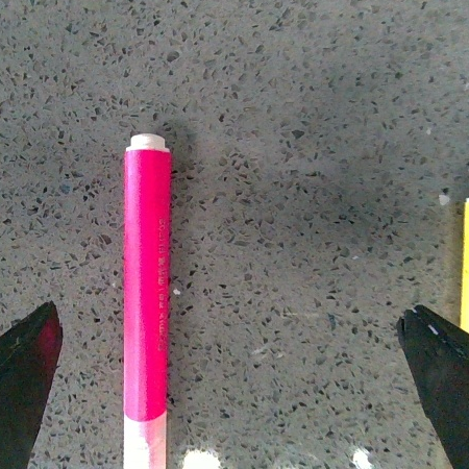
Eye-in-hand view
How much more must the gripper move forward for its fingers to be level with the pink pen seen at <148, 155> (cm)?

Around 5.6 cm

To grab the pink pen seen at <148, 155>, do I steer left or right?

Left

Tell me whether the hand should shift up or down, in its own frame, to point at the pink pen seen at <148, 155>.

Up

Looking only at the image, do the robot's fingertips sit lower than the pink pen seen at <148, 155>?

Yes

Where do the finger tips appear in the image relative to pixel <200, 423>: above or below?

Above

